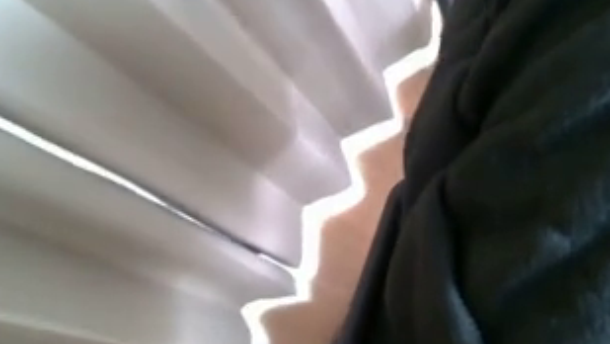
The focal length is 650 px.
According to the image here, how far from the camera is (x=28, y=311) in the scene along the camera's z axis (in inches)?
35.28

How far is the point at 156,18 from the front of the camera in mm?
873

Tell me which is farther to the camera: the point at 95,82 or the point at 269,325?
the point at 269,325

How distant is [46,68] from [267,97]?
1.305 feet

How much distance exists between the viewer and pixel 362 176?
148.3 cm

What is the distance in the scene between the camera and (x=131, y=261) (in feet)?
3.505

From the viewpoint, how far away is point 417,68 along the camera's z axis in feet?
4.912

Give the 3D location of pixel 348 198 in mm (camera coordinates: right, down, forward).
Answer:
(100, 59, 1476)

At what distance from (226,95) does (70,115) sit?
0.888ft

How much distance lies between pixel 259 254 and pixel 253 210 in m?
0.091

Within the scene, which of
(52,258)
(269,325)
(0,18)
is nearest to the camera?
(0,18)

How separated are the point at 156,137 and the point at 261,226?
1.123 feet

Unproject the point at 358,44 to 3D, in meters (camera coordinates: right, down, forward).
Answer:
(0.106, -0.245, 1.271)

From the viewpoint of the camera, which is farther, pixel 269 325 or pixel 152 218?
pixel 269 325

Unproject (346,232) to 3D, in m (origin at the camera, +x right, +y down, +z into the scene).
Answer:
(0.094, 0.132, 1.449)

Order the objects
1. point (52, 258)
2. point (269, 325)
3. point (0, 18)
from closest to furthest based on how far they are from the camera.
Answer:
1. point (0, 18)
2. point (52, 258)
3. point (269, 325)

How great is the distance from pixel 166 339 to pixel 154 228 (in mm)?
252

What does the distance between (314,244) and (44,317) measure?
2.167 ft

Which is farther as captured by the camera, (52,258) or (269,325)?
(269,325)

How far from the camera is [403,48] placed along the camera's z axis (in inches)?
58.31

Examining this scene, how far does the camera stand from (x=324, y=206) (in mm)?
1487

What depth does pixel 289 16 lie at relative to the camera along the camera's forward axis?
3.584 ft

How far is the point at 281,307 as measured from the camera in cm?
144.6
